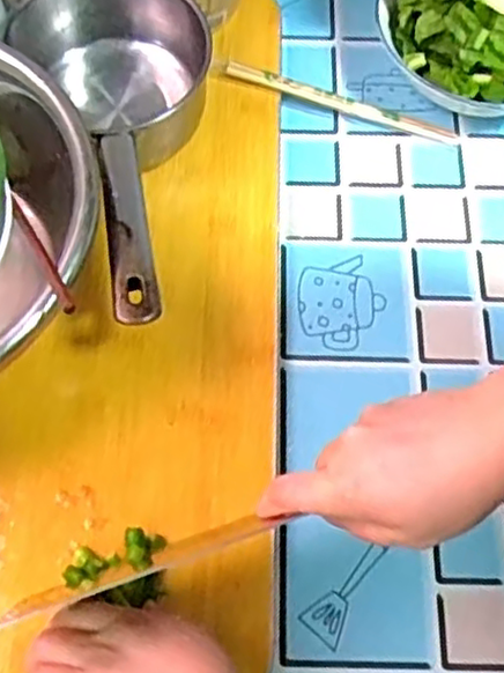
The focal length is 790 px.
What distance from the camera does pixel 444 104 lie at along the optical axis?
0.64 metres

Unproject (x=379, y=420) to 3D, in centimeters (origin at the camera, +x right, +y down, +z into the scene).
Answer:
(6.4, 4.2, 39.4)

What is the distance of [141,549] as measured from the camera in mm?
484

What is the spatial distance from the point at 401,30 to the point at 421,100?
0.06 m

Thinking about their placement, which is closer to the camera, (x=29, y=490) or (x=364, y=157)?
(x=29, y=490)

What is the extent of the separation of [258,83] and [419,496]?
1.344ft

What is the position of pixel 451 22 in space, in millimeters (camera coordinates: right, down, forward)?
(151, -238, 587)

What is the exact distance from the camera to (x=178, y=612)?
0.49m

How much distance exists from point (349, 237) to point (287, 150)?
94 mm

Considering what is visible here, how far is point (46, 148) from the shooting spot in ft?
1.83

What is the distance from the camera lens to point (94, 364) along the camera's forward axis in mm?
547

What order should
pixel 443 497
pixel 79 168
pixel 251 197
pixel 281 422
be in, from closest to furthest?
pixel 443 497 → pixel 79 168 → pixel 281 422 → pixel 251 197

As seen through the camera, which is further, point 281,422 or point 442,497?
point 281,422

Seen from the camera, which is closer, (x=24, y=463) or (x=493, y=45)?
(x=24, y=463)

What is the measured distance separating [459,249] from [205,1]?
0.28 metres

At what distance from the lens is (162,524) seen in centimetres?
50.8

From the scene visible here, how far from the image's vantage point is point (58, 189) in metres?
0.57

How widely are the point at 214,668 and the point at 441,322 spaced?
0.999ft

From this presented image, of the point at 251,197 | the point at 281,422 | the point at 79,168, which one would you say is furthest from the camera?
the point at 251,197

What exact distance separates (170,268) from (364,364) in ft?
0.52

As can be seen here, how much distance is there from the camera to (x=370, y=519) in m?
0.38

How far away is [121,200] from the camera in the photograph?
0.52m

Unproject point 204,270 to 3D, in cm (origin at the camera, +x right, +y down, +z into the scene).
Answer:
(-3.5, -4.9, 58.2)
